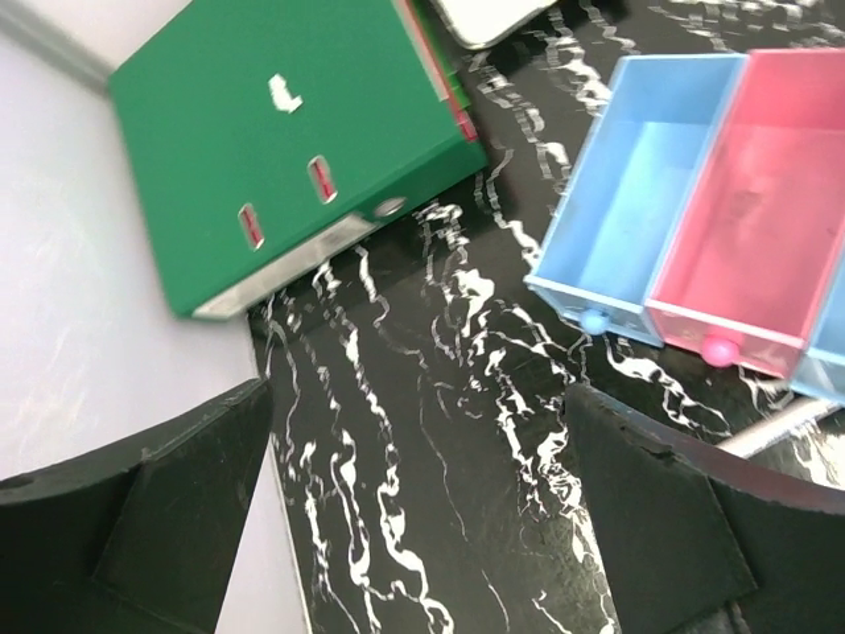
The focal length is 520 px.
Input: If the photo were flipped horizontally, which side would the pink bin @ <737, 296> be on, left or right?
Output: left
Input: Of the two upright gridlines in a rule-of-thirds overlay, which one, left or right, is closer to the blue bin @ <820, 375>?
Output: right
